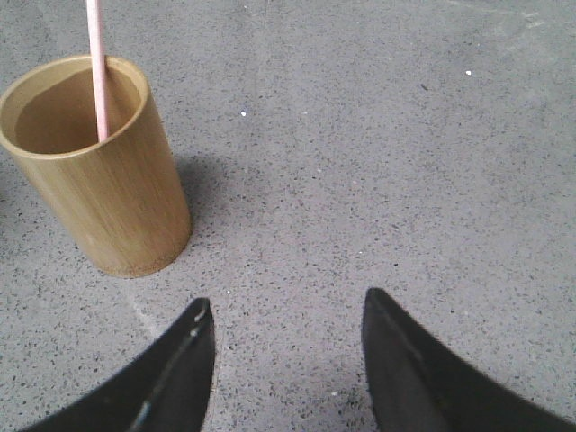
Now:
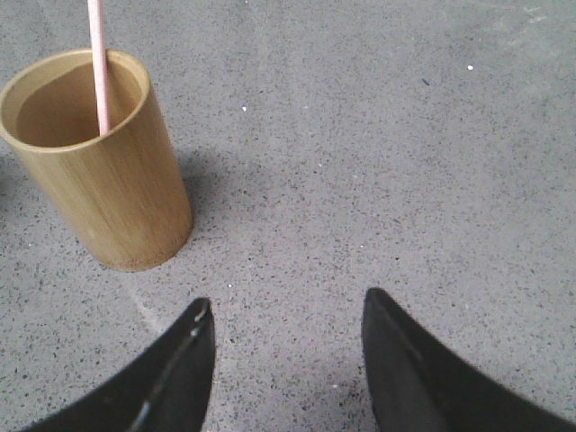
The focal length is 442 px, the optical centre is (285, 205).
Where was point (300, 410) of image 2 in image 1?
[298, 418]
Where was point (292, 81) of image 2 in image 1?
[292, 86]
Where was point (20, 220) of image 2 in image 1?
[19, 225]
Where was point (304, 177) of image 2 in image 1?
[303, 183]
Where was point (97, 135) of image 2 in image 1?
[96, 142]
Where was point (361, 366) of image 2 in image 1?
[360, 374]
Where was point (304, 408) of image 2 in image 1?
[303, 416]
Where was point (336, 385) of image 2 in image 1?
[335, 393]
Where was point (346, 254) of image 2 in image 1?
[345, 260]
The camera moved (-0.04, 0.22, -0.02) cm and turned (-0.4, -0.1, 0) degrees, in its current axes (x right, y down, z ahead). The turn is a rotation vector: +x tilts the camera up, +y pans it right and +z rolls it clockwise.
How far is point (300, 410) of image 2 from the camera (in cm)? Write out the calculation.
Match in image 1: (298, 418)
Lens distortion: small
With the camera's turn undone = (298, 418) rotated by (0.4, 0.1, 0) degrees = (299, 414)
Disparity in y = 414 - 410 = 4 px, too small to triangulate
Depth ≈ 26.5 cm
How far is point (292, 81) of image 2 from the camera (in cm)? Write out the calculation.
Match in image 1: (292, 86)
Lens distortion: small
With the camera's turn undone = (292, 86) rotated by (0.4, 0.1, 0) degrees = (293, 83)
Disparity in y = 83 - 81 = 2 px, too small to triangulate
Depth ≈ 44.4 cm
